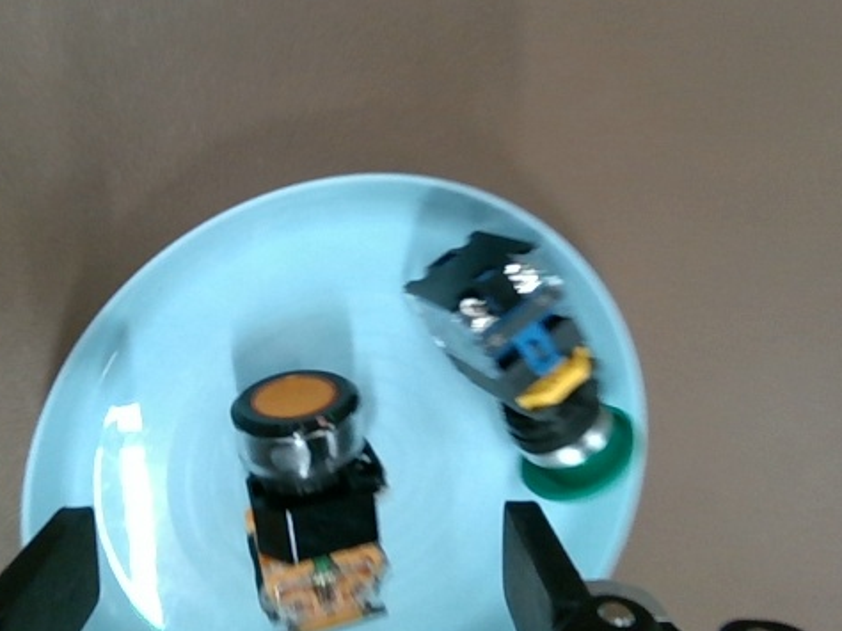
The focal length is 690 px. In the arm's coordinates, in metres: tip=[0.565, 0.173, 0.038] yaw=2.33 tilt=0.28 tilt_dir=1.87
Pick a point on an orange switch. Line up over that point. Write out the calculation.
Orange switch: at (301, 502)
Going straight down, the gripper lands at: (293, 486)
Gap right in the image ≈ 0.002 m
Gap up in the image ≈ -0.006 m
Image right, in the arm's axes = (cos(yaw), sin(yaw)) = (cos(2.33), sin(2.33)) = (-0.688, 0.725)
Image up, in the arm's axes = (-sin(yaw), cos(yaw)) = (-0.725, -0.688)
Move = gap right · image right + gap up · image up = 0.002 · (-0.688, 0.725) + (-0.006) · (-0.725, -0.688) = (0.003, 0.006) m
New position = tip + move = (0.565, 0.173) + (0.003, 0.006) = (0.568, 0.179) m
Distance to move = √(0.003² + 0.006²) = 0.007 m
Lined up to begin with (within 0.02 m)? 0.007 < 0.02, so yes
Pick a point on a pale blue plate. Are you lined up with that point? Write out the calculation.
Pale blue plate: at (130, 413)
Going straight down, the gripper lands at: (293, 486)
Gap right in the image ≈ -0.041 m
Gap up in the image ≈ 0.014 m
Image right, in the arm's axes = (cos(yaw), sin(yaw)) = (cos(2.33), sin(2.33)) = (-0.688, 0.725)
Image up, in the arm's axes = (-sin(yaw), cos(yaw)) = (-0.725, -0.688)
Move = gap right · image right + gap up · image up = -0.041 · (-0.688, 0.725) + 0.014 · (-0.725, -0.688) = (0.018, -0.039) m
New position = tip + move = (0.565, 0.173) + (0.018, -0.039) = (0.583, 0.134) m
Distance to move = √(0.018² + (-0.039)²) = 0.043 m
Lined up (within 0.02 m)? 0.043 ≥ 0.02, so no
